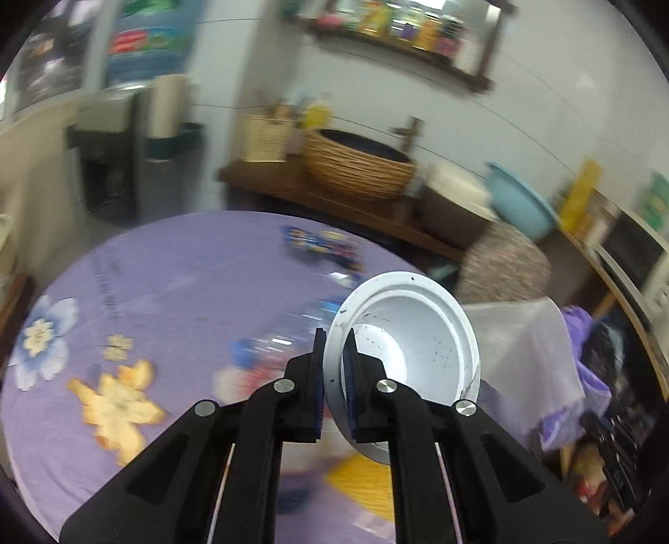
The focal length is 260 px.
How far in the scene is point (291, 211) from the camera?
2.414 feet

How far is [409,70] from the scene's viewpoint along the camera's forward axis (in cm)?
73.8

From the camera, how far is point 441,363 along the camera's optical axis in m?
0.126

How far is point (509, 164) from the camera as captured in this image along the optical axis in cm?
86.3

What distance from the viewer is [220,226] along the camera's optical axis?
0.439m

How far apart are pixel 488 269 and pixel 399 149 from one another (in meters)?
0.574

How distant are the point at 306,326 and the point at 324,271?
4.53 inches

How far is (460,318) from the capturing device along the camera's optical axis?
0.124 metres

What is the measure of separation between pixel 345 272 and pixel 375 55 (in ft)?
2.952

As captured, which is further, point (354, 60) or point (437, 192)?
point (354, 60)

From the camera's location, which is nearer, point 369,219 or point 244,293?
point 244,293

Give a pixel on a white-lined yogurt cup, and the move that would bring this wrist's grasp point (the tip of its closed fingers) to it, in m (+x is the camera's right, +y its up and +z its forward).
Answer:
(410, 347), offset (0.043, -0.008, 0.006)

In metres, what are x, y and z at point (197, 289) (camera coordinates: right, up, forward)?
(-0.190, -0.025, 0.319)

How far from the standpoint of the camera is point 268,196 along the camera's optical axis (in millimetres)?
732

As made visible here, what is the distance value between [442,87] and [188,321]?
109.9 cm

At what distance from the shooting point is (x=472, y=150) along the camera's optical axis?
2.870 feet

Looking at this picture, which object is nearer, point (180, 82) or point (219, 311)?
point (219, 311)

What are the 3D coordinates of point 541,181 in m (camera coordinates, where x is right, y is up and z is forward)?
(0.966, 0.420, 0.854)
